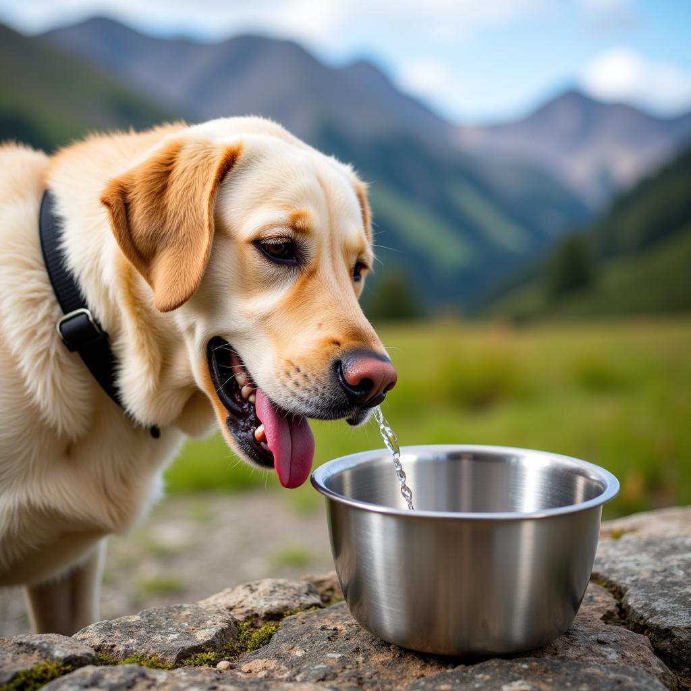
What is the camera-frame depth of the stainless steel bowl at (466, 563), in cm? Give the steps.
Opposite edges: (311, 480), (619, 480)
Actual size across the view: about 17.6 cm
Size in pixels = 619 - 311 = 308 px
Focal length: about 1070 px
Distance = focal length * actual size / size in pixels = 1070 * 17.6 / 308 = 61.1 cm
